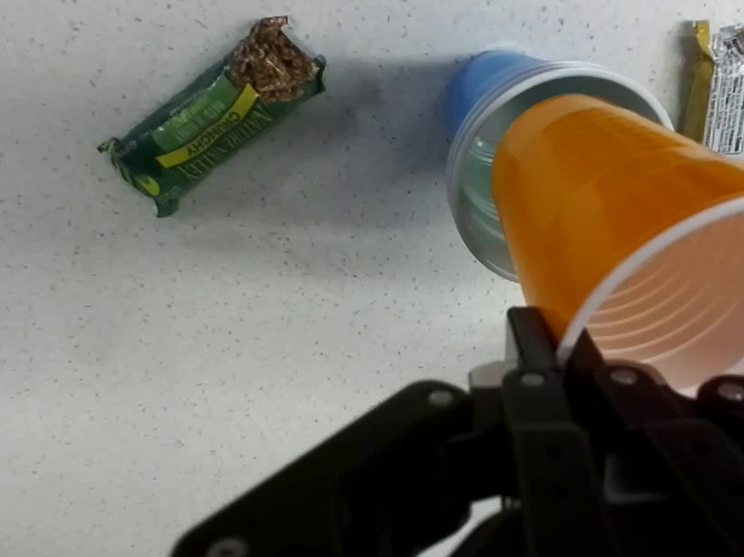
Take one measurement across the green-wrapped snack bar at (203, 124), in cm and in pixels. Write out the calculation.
True size ~ 12.0 cm
Endpoints: (130, 184), (300, 46)
Apparent size = sqrt((300 - 130)**2 + (184 - 46)**2) = 219 px
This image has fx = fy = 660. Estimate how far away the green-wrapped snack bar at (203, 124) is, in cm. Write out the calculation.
Depth = focal length * true size / apparent size = 660 * 12.0 / 219 = 36.2 cm
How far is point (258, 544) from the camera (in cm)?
8.8
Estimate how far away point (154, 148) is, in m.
0.344
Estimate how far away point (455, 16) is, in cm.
34.8
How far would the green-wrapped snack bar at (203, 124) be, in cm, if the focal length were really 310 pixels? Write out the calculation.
Depth = focal length * true size / apparent size = 310 * 12.0 / 219 = 17.0 cm
